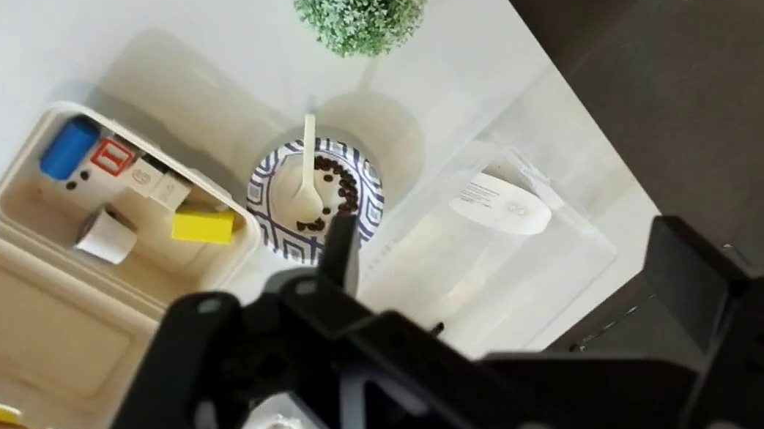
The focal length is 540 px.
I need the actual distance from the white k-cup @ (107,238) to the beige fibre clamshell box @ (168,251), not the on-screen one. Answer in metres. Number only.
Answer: 0.075
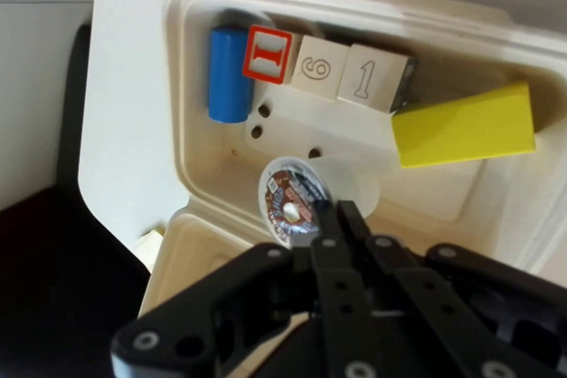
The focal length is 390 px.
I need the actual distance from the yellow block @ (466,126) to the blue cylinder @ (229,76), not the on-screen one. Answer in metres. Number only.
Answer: 0.150
